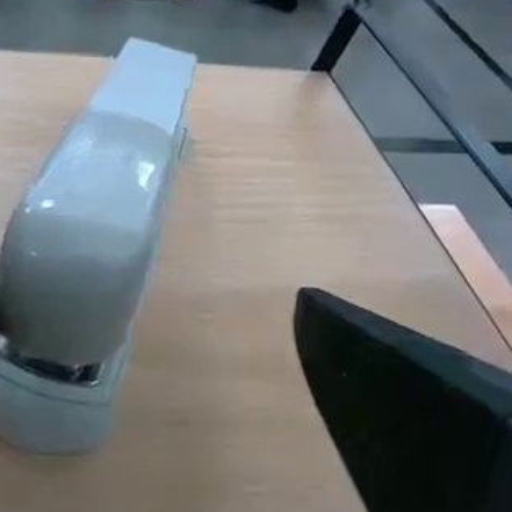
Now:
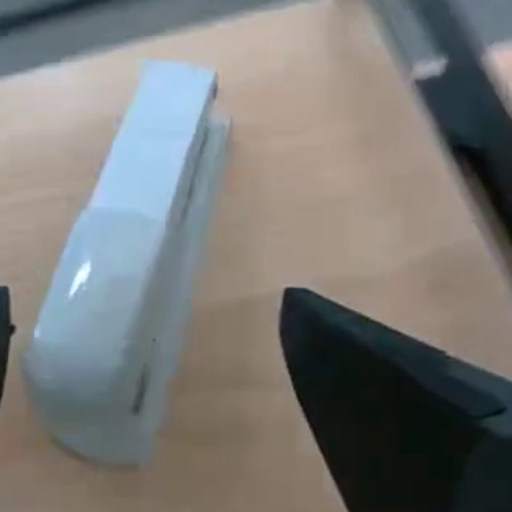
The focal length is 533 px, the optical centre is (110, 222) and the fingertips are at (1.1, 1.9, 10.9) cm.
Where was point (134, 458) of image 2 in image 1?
[89, 445]
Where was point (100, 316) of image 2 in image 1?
[111, 189]
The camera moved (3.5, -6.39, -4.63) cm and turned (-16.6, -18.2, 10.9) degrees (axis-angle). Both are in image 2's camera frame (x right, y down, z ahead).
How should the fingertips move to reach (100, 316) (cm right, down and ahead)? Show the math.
Same point in image 1: (111, 189)
Lens distortion: small
Without the rotation = (111, 189) rotated by (16.6, 18.2, -10.9) degrees = (269, 3)
Shift in y = 3 - 316 = -313 px
Pixels from centre = 3 - 222 = -219 px
Depth = (focal length × move down - pixels from centre × move ahead) / shift = (533 × (-6.39) - (-219) × (-4.63)) / (-313) = (-3405.87 - 1013.97) / (-313) = -4419.84 / (-313) = 14.1 cm
Right of the camera = (x - centre x) × depth / focal length = (100 - 110) × 14.1 / 533 = -0.3 cm
Down from the camera = (y - centre y) × depth / focal length = (316 - 222) × 14.1 / 533 = 2.5 cm
Offset = (right, down, depth) - fingertips = (-0.3, 2.5, 14.1) - (1.1, 1.9, 10.9) = (-1.4, 0.6, 3.2) cm
Between the fingers? no
